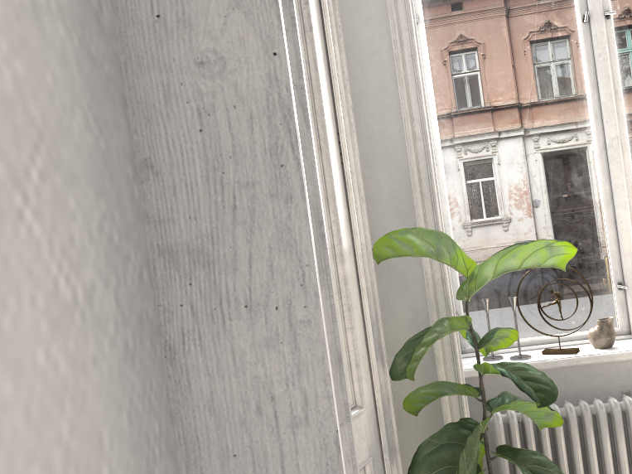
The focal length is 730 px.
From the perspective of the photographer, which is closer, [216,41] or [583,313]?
[216,41]

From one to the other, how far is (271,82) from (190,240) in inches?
2.2

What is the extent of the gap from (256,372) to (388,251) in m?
2.46

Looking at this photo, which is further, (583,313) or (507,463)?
(583,313)

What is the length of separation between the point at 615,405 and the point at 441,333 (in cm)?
110

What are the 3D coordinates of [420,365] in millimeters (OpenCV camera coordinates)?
(452, 559, 3199)

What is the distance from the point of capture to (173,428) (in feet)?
0.75

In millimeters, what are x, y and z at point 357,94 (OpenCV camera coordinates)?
(179, -619, 3200)

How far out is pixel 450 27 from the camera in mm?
3663

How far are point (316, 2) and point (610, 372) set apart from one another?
2157mm

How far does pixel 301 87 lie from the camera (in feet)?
4.30

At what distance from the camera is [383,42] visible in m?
3.19

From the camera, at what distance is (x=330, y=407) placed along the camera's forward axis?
0.74 feet

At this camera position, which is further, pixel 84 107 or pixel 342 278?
pixel 342 278

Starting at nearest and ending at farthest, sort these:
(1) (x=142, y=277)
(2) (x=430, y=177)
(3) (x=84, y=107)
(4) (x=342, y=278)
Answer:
(3) (x=84, y=107), (1) (x=142, y=277), (4) (x=342, y=278), (2) (x=430, y=177)

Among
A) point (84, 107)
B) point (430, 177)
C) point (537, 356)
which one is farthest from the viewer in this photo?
point (537, 356)

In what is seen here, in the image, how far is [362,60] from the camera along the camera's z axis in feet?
10.5

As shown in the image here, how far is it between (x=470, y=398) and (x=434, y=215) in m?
0.92

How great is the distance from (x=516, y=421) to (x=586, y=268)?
0.87 meters

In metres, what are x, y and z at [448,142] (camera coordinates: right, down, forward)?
(0.66, -0.47, 3.67)

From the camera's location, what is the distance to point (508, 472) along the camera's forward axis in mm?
3270

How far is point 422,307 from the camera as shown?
10.5 ft

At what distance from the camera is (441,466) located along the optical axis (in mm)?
2513
